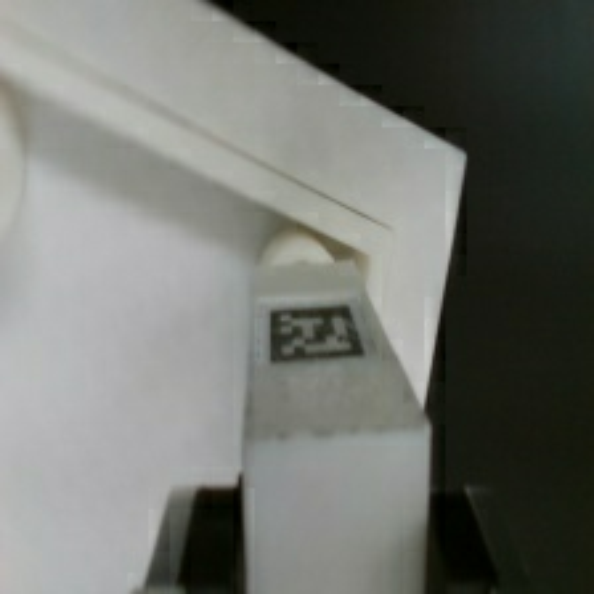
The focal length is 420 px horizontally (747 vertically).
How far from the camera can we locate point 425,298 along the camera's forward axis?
5.49 inches

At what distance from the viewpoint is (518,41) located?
16.5 cm

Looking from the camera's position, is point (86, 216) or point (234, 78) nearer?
point (234, 78)

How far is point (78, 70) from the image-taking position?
4.70 inches

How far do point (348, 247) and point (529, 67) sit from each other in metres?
0.091

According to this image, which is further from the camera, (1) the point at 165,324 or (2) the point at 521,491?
(2) the point at 521,491

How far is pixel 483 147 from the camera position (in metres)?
0.167

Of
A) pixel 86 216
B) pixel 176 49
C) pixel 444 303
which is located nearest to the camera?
pixel 176 49

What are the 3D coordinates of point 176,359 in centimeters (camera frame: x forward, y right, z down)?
(15.6, -4.6, 1.4)

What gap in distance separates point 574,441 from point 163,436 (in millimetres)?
175

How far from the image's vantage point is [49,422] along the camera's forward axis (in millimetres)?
152

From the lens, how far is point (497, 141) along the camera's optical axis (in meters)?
0.168

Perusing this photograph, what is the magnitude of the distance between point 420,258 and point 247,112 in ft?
0.201

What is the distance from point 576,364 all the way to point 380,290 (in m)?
0.105

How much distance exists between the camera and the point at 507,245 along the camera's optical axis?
0.172 meters

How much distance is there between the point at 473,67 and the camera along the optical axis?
16.3 cm

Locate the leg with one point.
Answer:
(330,399)

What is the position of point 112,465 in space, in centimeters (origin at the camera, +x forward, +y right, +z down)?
(15.7, -7.0, 3.6)
